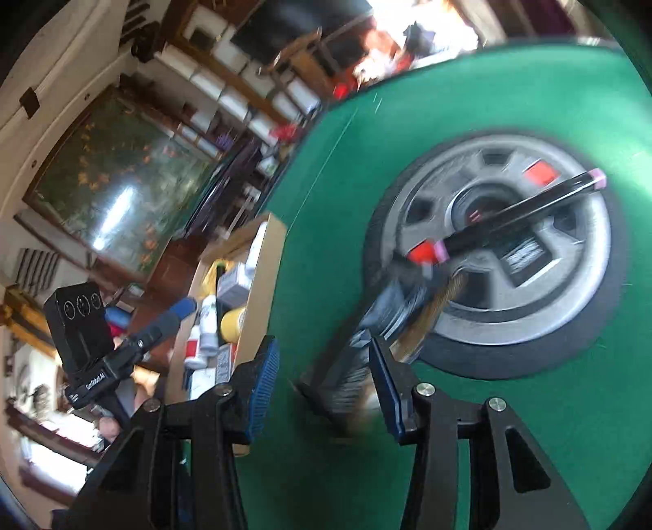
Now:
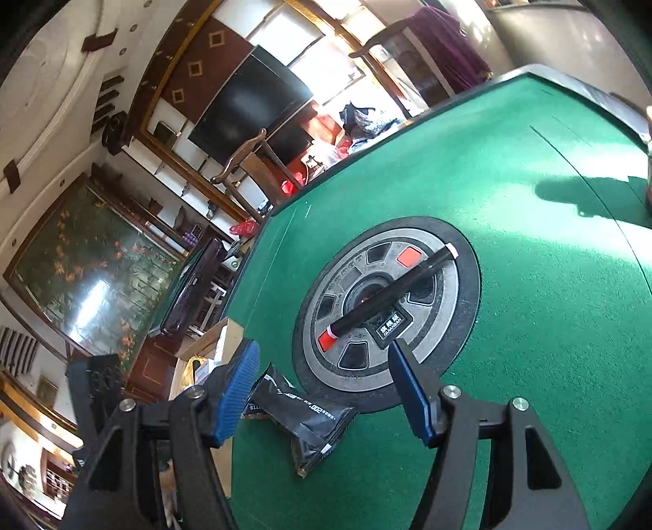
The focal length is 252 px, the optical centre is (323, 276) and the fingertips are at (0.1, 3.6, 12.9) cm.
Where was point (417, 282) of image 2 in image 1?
[559, 207]
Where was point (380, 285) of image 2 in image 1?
[503, 198]
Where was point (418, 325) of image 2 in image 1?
[565, 265]
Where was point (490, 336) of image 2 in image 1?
[648, 307]
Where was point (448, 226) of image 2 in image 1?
[586, 154]
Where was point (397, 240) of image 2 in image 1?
[522, 148]
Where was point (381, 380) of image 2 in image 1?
[512, 334]
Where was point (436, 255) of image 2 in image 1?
[586, 181]
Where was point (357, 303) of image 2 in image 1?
[469, 216]
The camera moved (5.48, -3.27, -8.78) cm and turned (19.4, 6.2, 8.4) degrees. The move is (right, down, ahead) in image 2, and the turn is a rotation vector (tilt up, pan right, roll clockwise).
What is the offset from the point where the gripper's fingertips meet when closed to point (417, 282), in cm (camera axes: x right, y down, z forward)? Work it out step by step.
Same point in image 1: (559, 207)
Lens distortion: too large to triangulate
Depth ≈ 22.4 cm
Right of the camera ≈ 8.8 cm
Down from the camera ≈ 0.6 cm
From the fingertips = (right, down, depth) - fingertips = (8.8, 0.6, 22.4) - (0.1, 3.6, 12.9) = (8.7, -3.0, 9.5) cm
Between the fingers? no
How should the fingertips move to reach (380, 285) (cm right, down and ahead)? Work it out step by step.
Same point in image 1: (503, 198)
Lens distortion: too large to triangulate
Depth ≈ 26.4 cm
Right of the camera = (x - centre x) · depth / focal length = (380 - 323) · 26.4 / 252 = 6.0 cm
Down from the camera = (y - centre y) · depth / focal length = (285 - 276) · 26.4 / 252 = 0.9 cm
From the fingertips = (right, down, depth) - fingertips = (6.0, 0.9, 26.4) - (0.1, 3.6, 12.9) = (5.9, -2.7, 13.5) cm
Between the fingers? no
